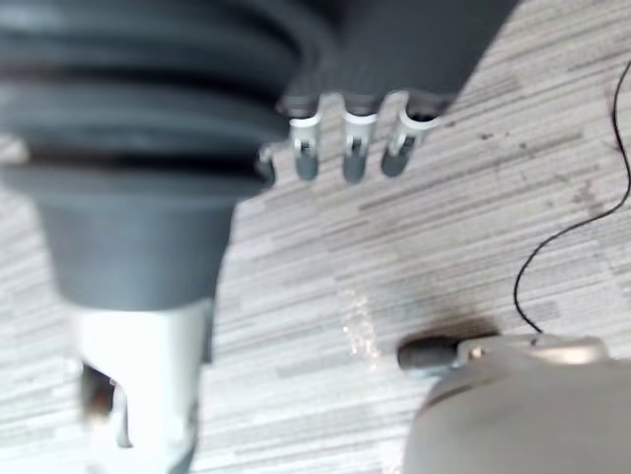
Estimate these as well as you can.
Prompt: In this photo, does point (557, 401) lie less than 40 centimetres from the point the shot was taken from?
Response: Yes.

Prompt: Give me the depth of point (334, 434).
Response: 55.1 centimetres.

Prompt: what is distance of point (93, 308) to the camera
Response: 10.5 centimetres.

Prompt: Report the depth value at point (445, 339).
Response: 51.4 centimetres.

Prompt: How far does point (134, 224) lie from the point of view of this shot?
Response: 8.4 centimetres.

Prompt: How far into the scene is point (245, 386), counting from the camera?
Response: 61.3 centimetres.

Prompt: Camera-to-point (468, 159) range?
Response: 54.6 centimetres.

